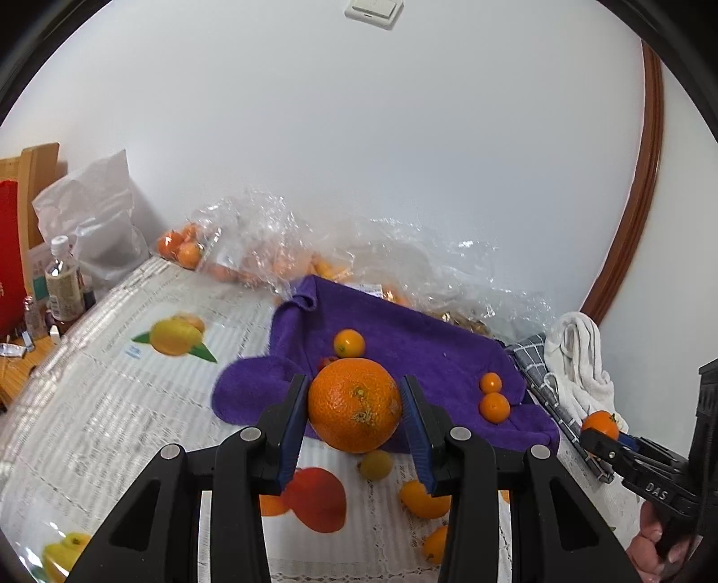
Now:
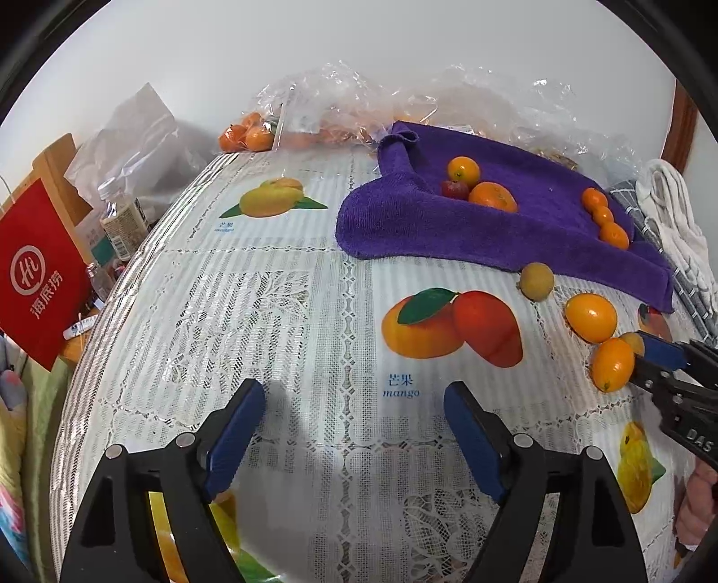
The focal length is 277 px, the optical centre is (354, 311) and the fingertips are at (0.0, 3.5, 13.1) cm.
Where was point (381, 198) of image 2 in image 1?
[249, 380]
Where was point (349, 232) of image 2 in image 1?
[221, 399]
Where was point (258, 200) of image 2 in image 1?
[165, 334]
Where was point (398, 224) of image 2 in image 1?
[260, 403]
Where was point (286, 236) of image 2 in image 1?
[176, 382]
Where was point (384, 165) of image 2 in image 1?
[273, 334]
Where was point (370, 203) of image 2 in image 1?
[240, 381]
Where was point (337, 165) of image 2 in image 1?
[241, 312]
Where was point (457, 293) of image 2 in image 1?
[297, 468]
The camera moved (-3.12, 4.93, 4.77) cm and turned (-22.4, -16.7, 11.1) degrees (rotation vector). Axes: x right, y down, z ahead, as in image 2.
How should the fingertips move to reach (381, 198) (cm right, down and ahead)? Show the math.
In image 1: (249, 380)
Lens distortion: too large to triangulate
Depth by eye ≈ 15.8 cm
Right of the camera ≈ 1.6 cm
Down from the camera ≈ -6.9 cm
Offset = (right, down, depth) - fingertips = (1.6, -6.9, 15.8) - (0.0, 3.5, 13.1) = (1.6, -10.4, 2.7) cm
Would closing now pinch that exact spot? no
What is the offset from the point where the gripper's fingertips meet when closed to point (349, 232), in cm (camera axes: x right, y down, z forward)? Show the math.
In image 1: (221, 399)
Lens distortion: too large to triangulate
Depth by eye ≈ 16.7 cm
Right of the camera = (x - centre x) × depth / focal length = (349 - 354) × 16.7 / 277 = -0.3 cm
Down from the camera = (y - centre y) × depth / focal length = (232 - 311) × 16.7 / 277 = -4.8 cm
Offset = (right, down, depth) - fingertips = (-0.3, -4.8, 16.7) - (0.0, 3.5, 13.1) = (-0.3, -8.3, 3.6) cm
Would closing now pinch that exact spot? no
